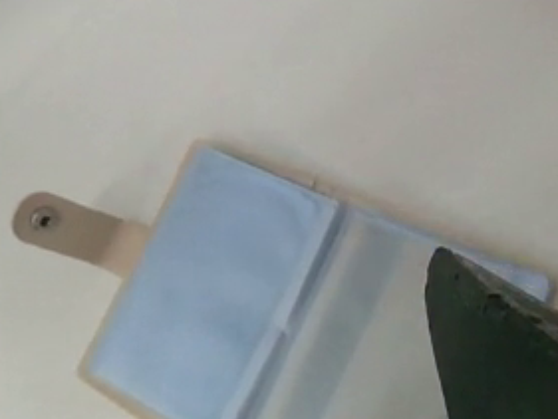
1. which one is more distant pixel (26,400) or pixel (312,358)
Pixel (26,400).
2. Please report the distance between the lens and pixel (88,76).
35.9 centimetres.
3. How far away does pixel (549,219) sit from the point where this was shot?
24.4 centimetres.
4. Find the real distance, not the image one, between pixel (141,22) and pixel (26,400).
17.3 centimetres.
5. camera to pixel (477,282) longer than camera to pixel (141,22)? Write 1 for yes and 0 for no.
0
